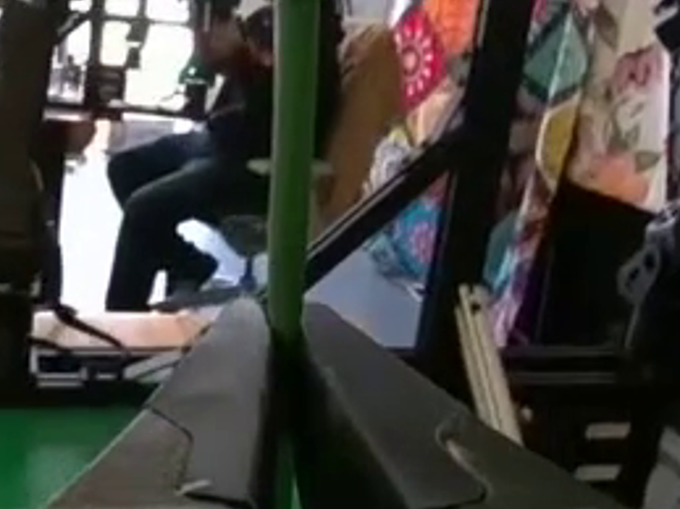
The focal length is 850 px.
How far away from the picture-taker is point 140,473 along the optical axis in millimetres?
63

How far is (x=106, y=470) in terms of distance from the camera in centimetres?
6.4

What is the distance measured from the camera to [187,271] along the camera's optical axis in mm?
2871

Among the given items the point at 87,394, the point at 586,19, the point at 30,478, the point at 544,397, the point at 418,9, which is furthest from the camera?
the point at 418,9

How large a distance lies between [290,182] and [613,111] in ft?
9.20

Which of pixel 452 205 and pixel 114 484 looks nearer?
pixel 114 484

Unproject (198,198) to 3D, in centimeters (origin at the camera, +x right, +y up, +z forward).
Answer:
(-46.8, 18.4, 273.7)

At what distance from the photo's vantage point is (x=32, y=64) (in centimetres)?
57.4

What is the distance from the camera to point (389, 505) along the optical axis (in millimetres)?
66

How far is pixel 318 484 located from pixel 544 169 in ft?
9.84

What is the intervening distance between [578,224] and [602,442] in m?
2.19

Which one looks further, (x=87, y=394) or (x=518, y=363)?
(x=518, y=363)

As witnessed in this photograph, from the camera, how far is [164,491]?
0.06m

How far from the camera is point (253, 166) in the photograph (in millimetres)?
2732

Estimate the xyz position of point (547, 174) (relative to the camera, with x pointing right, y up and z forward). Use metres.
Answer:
(0.675, 0.274, 2.979)

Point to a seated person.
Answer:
[192,166]

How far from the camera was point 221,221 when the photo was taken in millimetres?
2824

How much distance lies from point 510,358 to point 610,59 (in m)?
2.13
